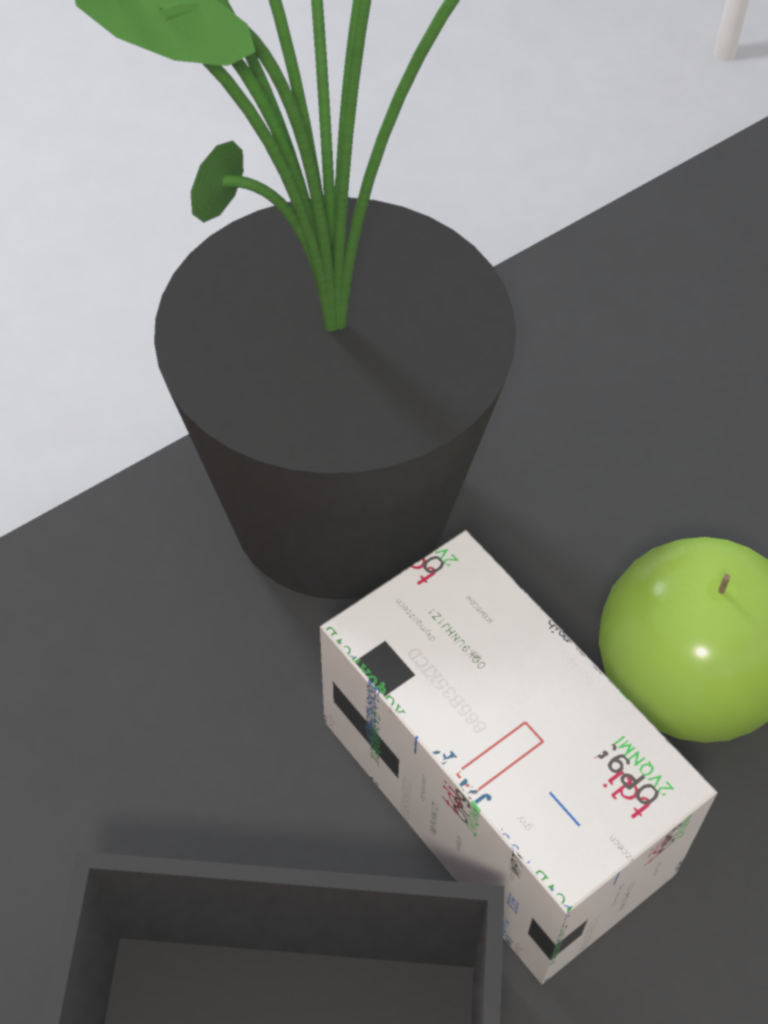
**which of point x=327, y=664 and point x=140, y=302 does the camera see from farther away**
That's point x=140, y=302.

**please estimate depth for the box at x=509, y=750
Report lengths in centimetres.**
49.8 cm, roughly.

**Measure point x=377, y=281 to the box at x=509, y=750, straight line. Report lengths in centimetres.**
Estimated: 18.5 cm.

